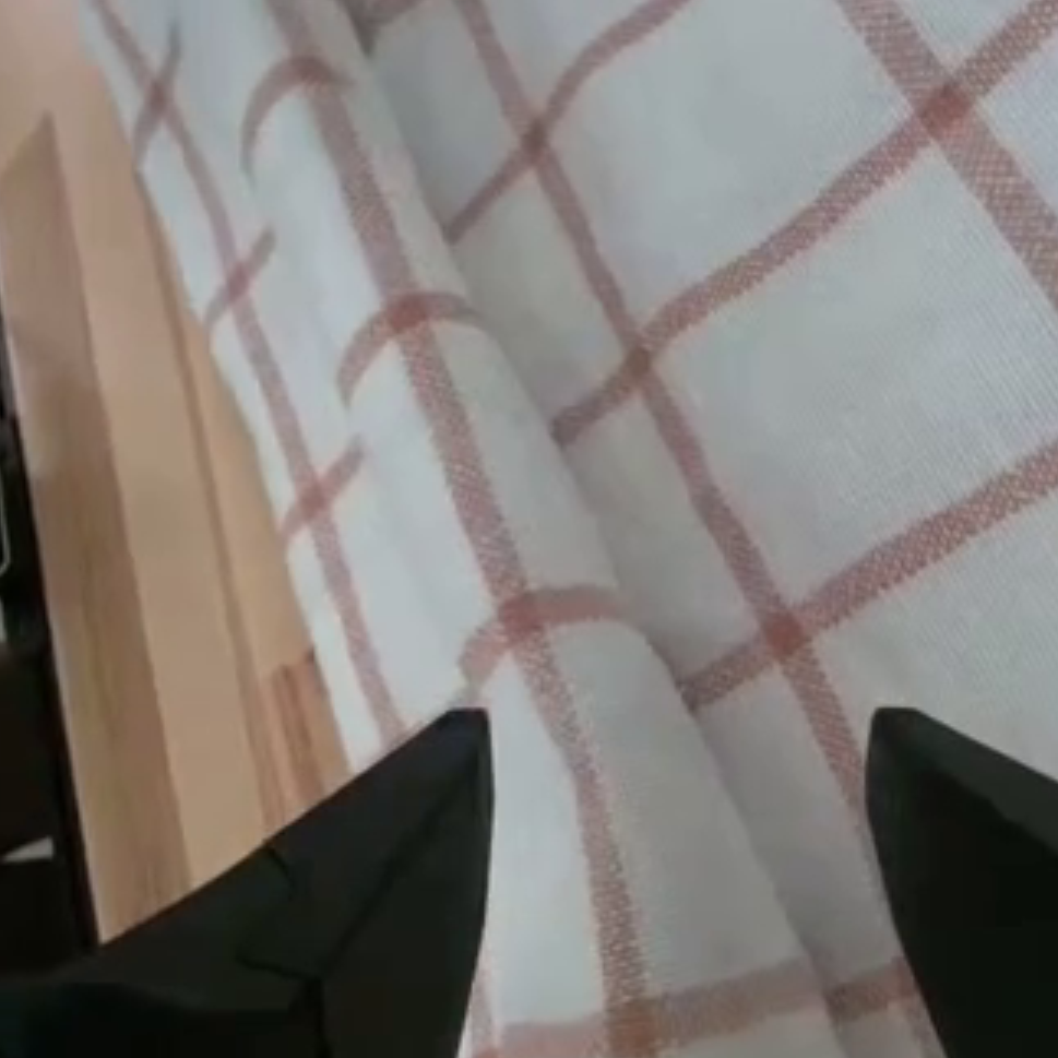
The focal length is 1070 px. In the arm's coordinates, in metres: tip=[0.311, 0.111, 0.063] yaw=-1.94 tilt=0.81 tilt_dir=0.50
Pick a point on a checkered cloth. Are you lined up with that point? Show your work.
Checkered cloth: at (984, 352)
Where the gripper would land if lowered vertically: (948, 748)
Error right in the image ≈ 0.009 m
Error up in the image ≈ 0.060 m
Image right, in the arm's axes = (cos(yaw), sin(yaw)) = (cos(-1.94), sin(-1.94)) = (-0.361, -0.933)
Image up, in the arm's axes = (-sin(yaw), cos(yaw)) = (0.933, -0.361)
Move = error right × image right + error up × image up = 0.009 × (-0.361, -0.933) + 0.060 × (0.933, -0.361) = (0.053, -0.030) m
Goal = tip + move = (0.311, 0.111) + (0.053, -0.030) = (0.364, 0.081) m
Distance to move = √(0.053² + (-0.030)²) = 0.061 m
Lined up (within 0.02 m)? 0.061 ≥ 0.02, so no
